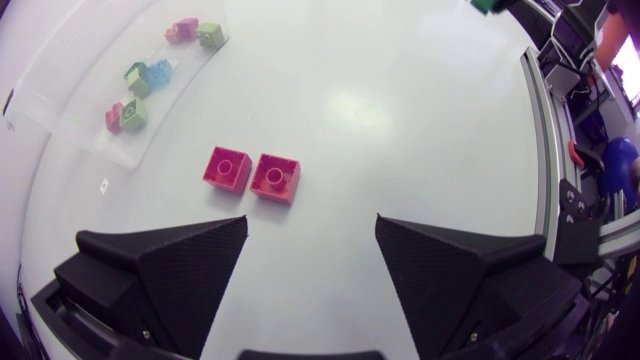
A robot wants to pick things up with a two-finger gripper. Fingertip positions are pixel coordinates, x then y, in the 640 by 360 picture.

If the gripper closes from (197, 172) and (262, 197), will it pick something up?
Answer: No

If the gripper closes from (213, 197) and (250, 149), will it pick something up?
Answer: Yes

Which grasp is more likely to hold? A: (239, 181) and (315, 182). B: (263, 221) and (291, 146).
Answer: B

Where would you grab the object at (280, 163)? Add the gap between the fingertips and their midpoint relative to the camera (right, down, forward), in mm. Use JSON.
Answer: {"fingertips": [[269, 222], [286, 145]], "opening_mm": 70, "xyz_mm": [-27, 16, 188]}

